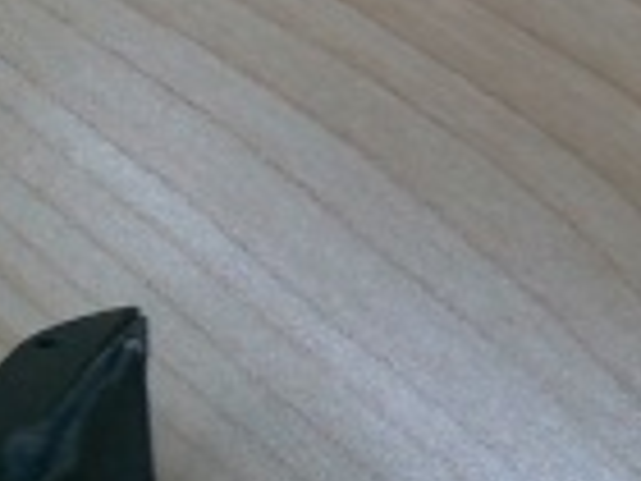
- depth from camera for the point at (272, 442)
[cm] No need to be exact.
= 11
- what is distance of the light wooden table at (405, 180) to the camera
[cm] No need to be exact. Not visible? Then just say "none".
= 12
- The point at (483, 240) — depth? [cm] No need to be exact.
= 12
